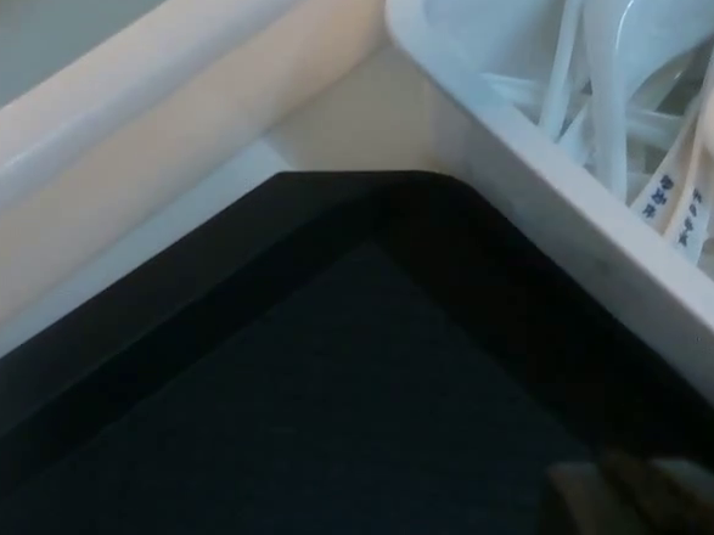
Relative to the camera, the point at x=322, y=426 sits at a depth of 0.43m.
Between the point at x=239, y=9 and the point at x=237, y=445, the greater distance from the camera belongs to the point at x=237, y=445.
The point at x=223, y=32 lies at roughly 0.35m from the camera.
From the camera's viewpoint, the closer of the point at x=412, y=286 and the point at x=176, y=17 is the point at x=176, y=17.
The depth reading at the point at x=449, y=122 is 0.44m.
